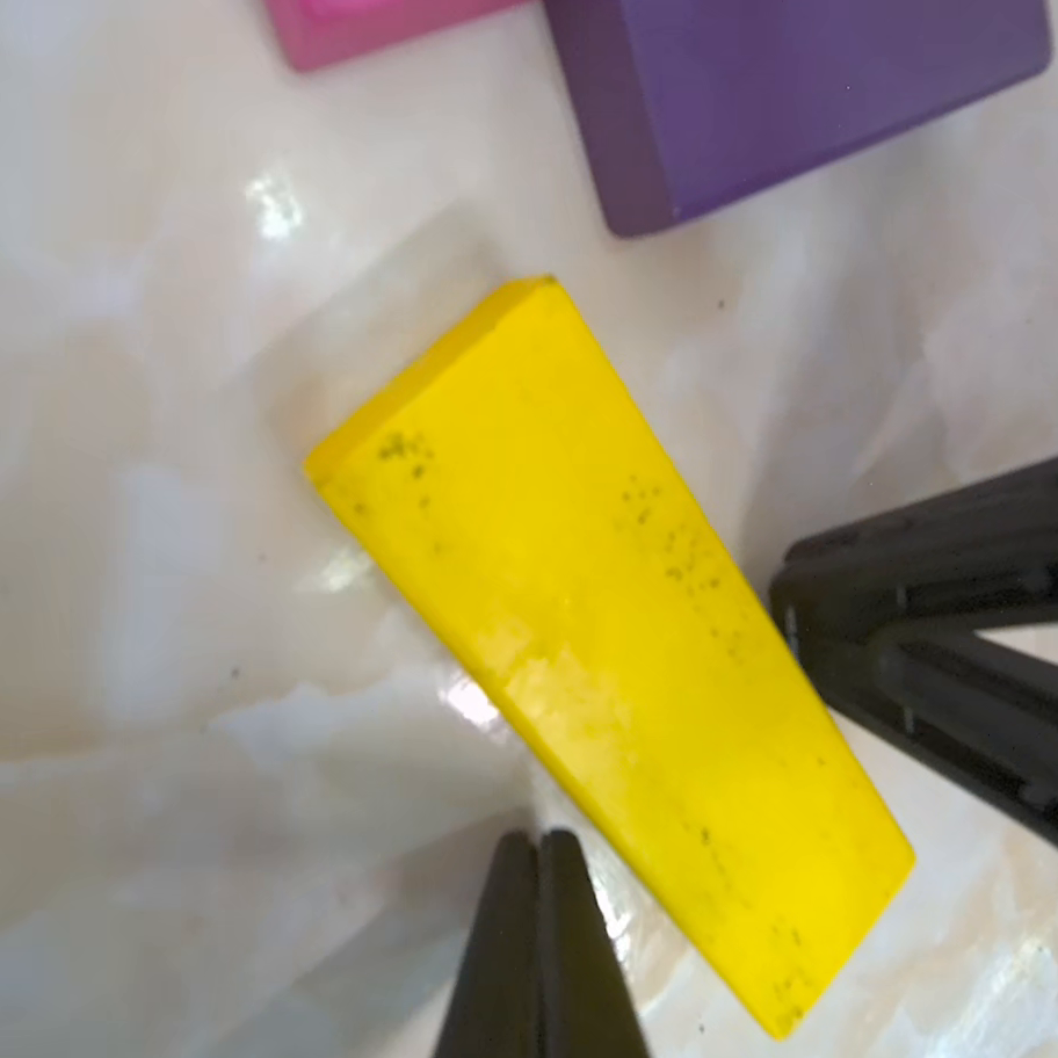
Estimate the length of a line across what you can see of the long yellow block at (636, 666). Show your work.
Physical size ≈ 2.8 cm
Endpoints: (534, 751), (741, 579)
Size in pixels = sqrt((741 - 534)^2 + (751 - 579)^2) = 269 px
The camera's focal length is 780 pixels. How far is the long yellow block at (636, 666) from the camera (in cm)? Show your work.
Depth = focal length * physical size / size in pixels = 780 * 2.8 / 269 = 8.1 cm
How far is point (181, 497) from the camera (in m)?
0.08
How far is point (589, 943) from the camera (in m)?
0.07
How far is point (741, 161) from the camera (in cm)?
8.3
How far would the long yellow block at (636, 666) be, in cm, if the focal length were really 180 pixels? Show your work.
Depth = focal length * physical size / size in pixels = 180 * 2.8 / 269 = 1.9 cm
